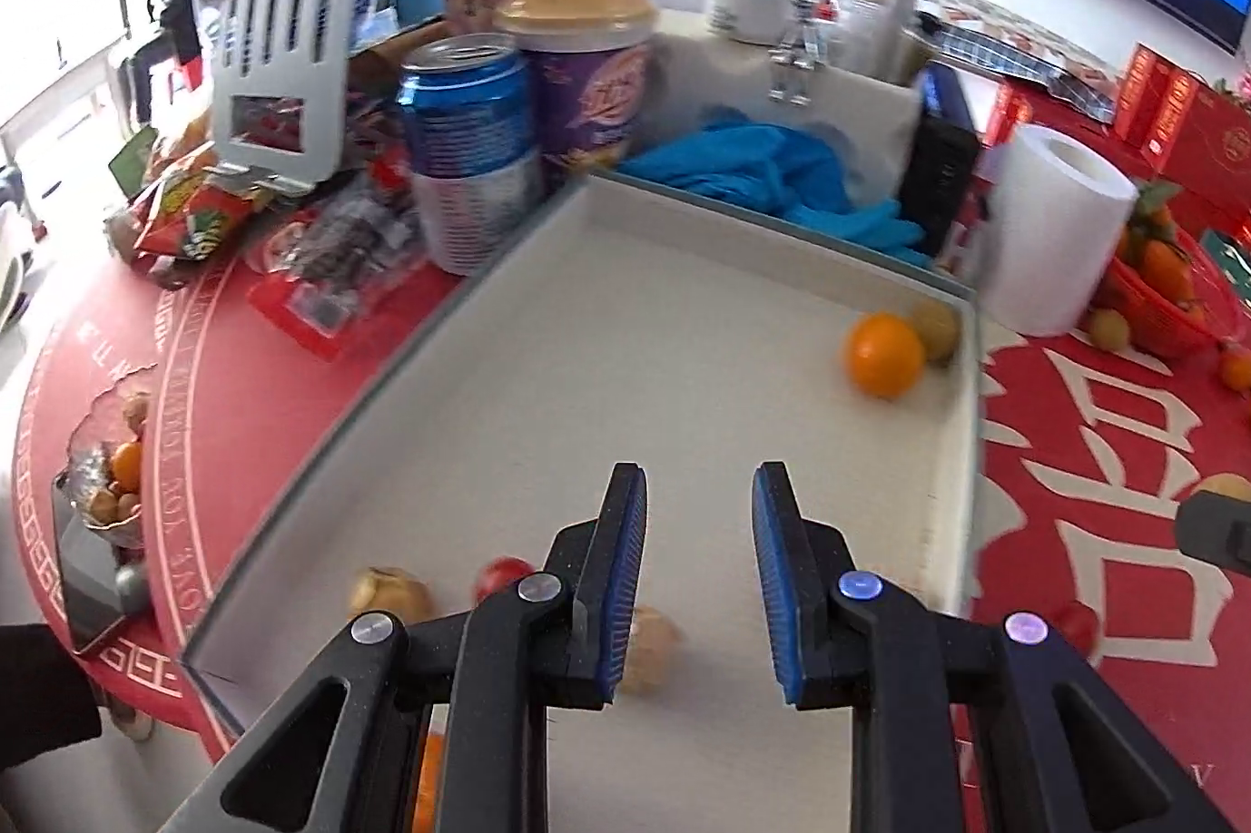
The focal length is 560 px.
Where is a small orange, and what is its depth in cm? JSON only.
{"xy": [883, 349], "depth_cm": 21.9}
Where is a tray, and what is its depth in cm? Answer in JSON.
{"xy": [662, 329], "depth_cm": 25.0}
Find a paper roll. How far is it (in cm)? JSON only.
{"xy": [1060, 202], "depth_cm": 22.7}
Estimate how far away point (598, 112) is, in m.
0.26
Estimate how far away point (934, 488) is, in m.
0.20
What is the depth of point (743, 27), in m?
0.26
